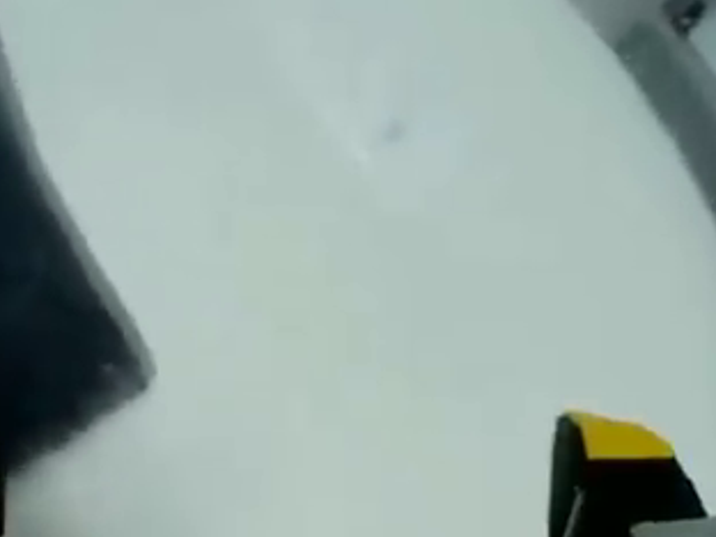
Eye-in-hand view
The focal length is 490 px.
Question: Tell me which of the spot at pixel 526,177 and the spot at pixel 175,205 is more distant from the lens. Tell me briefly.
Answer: The spot at pixel 526,177, I'd say.

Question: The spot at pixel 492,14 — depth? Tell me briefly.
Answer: 49.3cm, roughly.

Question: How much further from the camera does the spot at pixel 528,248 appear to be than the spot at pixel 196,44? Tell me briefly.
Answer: 9.0cm.

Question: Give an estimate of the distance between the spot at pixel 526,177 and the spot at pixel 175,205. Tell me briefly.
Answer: About 29.3cm.

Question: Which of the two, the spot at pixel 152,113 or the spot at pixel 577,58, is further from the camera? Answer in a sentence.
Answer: The spot at pixel 577,58 is the more distant one.

